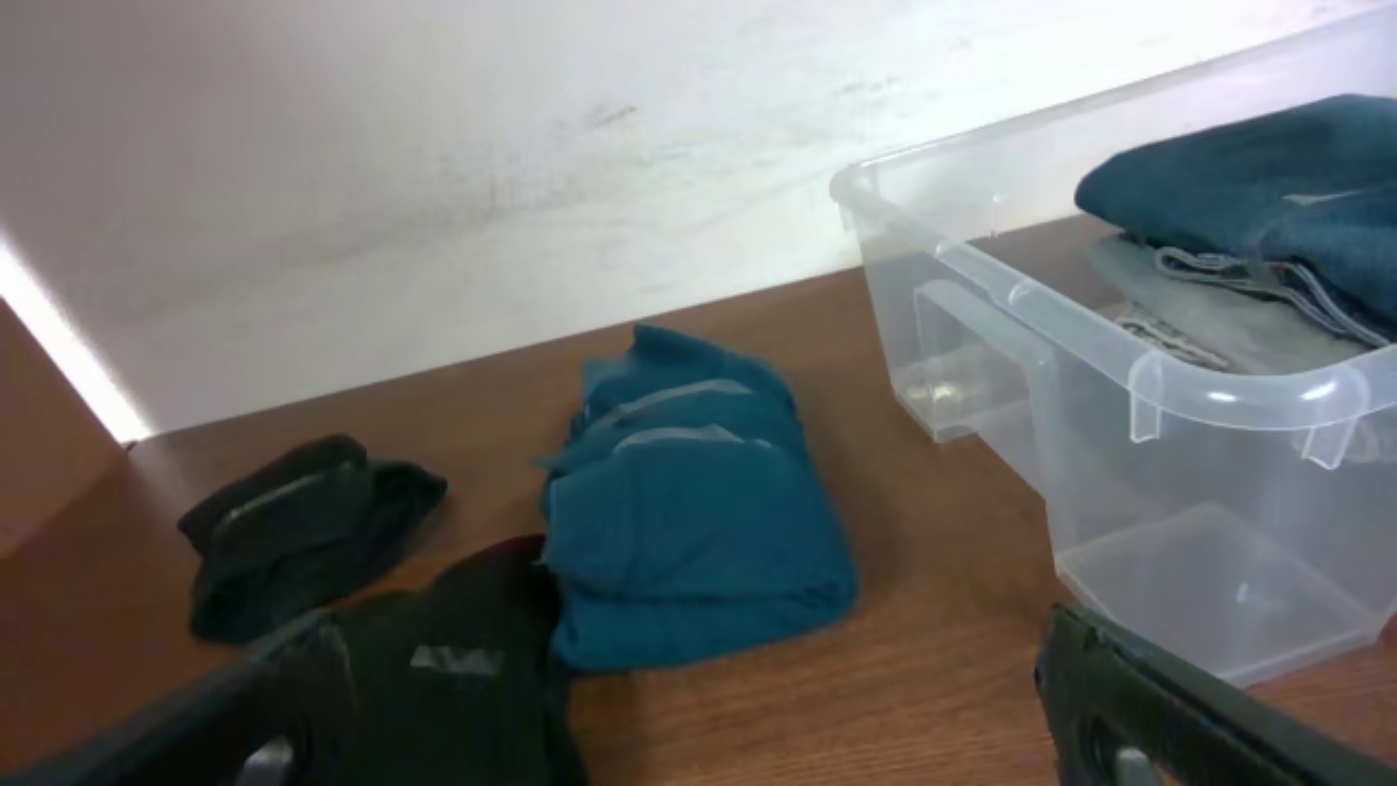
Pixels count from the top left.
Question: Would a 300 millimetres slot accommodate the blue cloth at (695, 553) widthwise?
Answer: yes

